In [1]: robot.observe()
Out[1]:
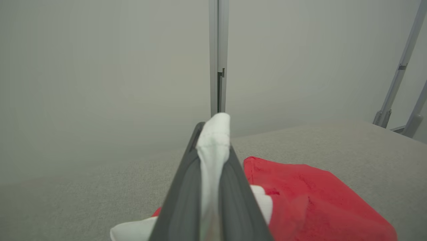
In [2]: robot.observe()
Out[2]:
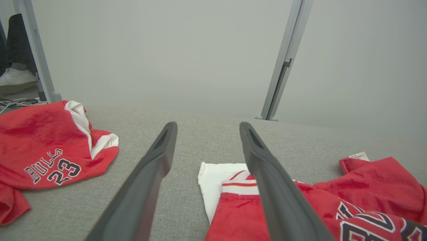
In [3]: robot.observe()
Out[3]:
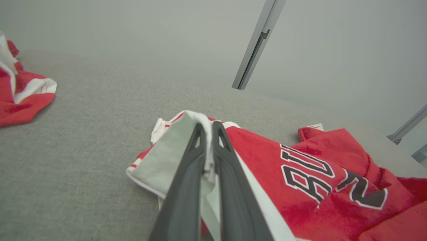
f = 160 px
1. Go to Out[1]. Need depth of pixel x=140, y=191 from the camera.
Its depth is about 27.2 cm.
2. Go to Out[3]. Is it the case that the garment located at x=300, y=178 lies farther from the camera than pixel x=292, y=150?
No.
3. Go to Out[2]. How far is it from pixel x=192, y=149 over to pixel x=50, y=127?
About 21.5 cm, straight-line.
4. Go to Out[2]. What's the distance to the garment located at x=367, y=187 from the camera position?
Depth: 22.5 cm.
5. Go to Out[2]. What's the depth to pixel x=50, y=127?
About 22.8 cm from the camera.
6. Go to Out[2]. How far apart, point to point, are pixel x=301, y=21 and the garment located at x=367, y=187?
Somewhere around 57.2 cm.
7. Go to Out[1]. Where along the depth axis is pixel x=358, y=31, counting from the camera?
Approximately 71.1 cm.
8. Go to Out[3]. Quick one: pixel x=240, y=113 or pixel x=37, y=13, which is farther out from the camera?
pixel x=37, y=13
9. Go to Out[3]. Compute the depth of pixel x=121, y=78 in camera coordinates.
30.4 cm, roughly.
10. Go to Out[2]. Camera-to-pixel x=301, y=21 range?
Around 57.5 cm.
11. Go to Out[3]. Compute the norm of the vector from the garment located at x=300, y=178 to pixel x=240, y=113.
I get 16.2 cm.
